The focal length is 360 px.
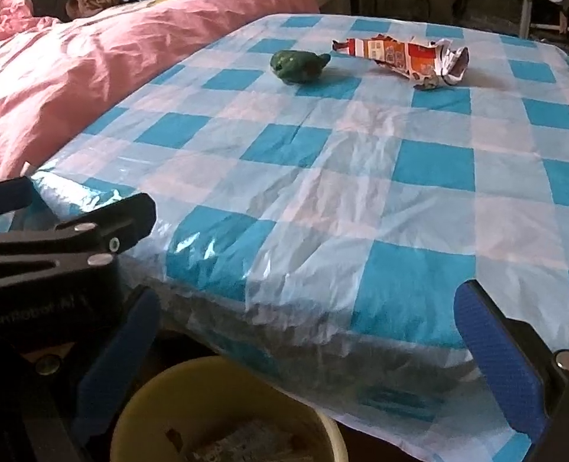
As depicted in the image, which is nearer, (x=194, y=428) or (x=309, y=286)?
(x=309, y=286)

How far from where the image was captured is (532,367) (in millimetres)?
65

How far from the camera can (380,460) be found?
40.6 centimetres

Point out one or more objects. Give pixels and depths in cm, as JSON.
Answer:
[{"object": "yellow bin", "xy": [228, 458], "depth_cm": 38.9}, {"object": "blue checked table", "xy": [367, 192], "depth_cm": 21.8}, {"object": "pink duvet", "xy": [89, 68], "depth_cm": 37.2}, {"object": "crumpled green wad", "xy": [300, 65], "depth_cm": 32.9}]

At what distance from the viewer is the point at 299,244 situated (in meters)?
0.193

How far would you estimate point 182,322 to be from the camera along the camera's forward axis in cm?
27.1

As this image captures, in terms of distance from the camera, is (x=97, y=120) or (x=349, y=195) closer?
(x=349, y=195)

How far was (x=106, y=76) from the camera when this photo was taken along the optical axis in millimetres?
373

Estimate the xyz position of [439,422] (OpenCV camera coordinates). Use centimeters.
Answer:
(9.9, 13.1, 20.2)

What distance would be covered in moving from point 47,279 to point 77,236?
0.029 m

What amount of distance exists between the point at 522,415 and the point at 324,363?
0.132m

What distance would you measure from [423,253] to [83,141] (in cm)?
31.6

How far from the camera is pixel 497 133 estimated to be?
245 millimetres

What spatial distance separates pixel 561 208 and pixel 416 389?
14.0 centimetres

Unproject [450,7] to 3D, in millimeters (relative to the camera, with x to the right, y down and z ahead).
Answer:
(707, -939, 1222)

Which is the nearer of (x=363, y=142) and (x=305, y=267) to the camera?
(x=305, y=267)

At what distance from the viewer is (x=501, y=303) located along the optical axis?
5.78 inches

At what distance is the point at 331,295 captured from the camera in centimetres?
16.9
